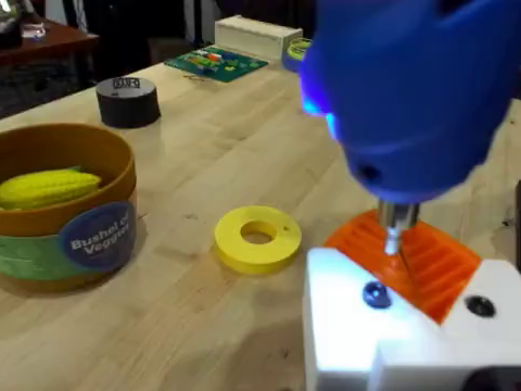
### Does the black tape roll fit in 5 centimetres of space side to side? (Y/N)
N

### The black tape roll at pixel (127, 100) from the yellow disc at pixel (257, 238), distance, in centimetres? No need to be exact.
31

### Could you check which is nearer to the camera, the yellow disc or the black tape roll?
yellow disc

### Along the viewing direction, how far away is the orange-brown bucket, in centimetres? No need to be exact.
29

